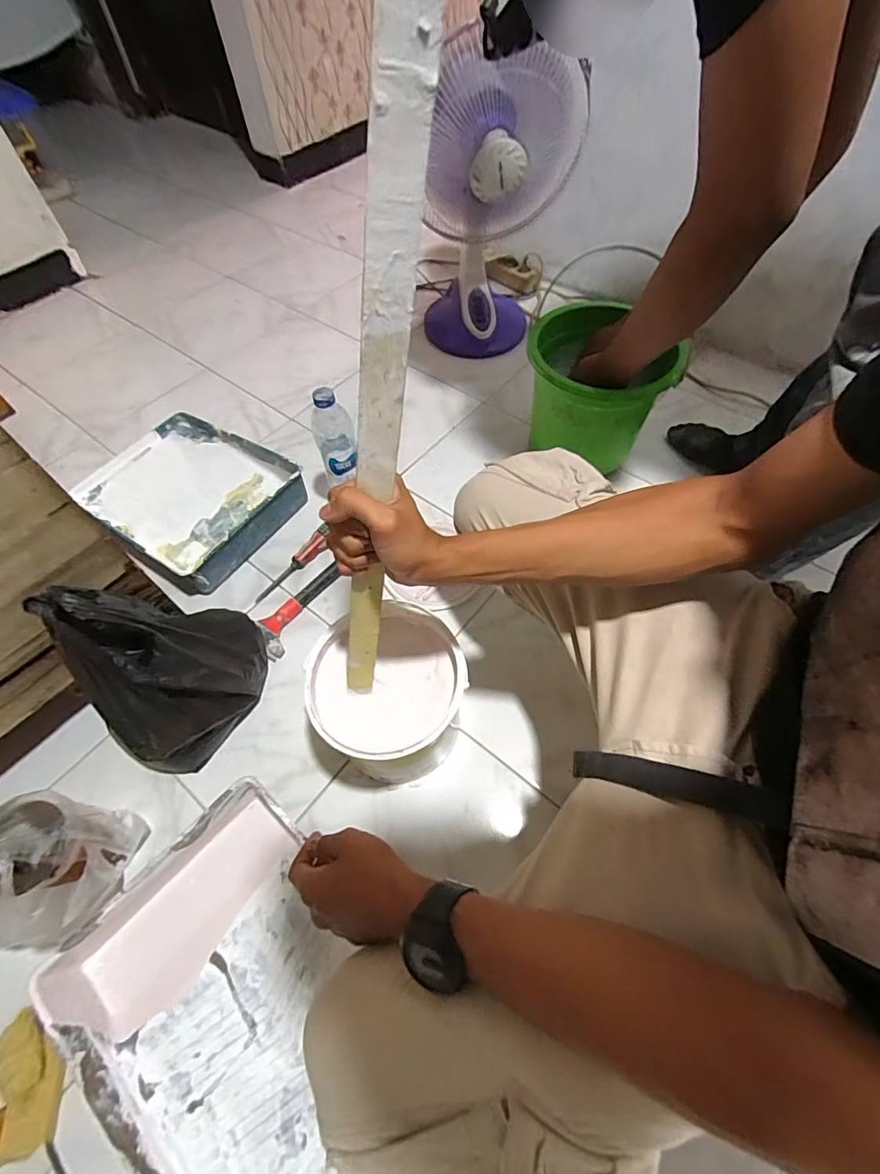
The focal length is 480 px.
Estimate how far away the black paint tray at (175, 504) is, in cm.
90.8
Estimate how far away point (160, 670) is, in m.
0.535
